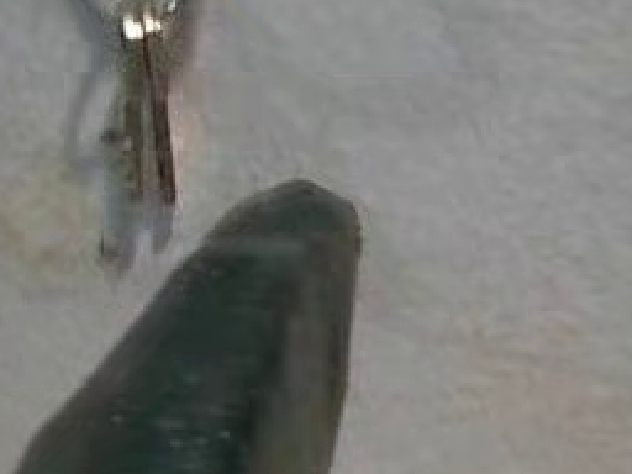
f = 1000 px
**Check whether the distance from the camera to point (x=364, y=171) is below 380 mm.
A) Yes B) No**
A

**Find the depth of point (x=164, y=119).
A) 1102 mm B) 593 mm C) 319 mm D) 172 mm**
D

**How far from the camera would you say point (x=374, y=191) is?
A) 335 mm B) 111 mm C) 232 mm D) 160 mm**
D

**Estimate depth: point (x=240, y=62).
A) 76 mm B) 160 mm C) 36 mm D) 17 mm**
B

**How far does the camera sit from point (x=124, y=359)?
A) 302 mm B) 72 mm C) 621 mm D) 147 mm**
B

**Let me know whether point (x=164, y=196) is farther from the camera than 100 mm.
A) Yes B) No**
A

